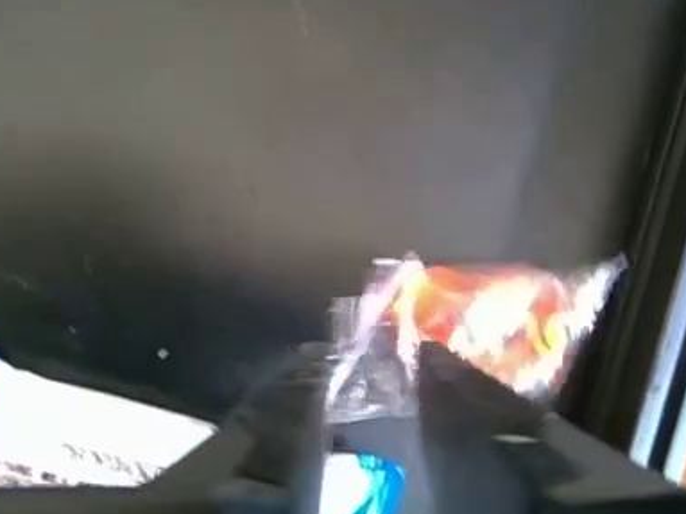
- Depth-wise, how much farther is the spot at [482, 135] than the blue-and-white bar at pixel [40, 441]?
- My estimate is 3.8 cm.
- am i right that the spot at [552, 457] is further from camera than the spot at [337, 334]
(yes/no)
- No.
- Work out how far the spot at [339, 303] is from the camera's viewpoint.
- Roughly 12.4 cm.
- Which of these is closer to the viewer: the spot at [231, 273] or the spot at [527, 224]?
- It's the spot at [231, 273].
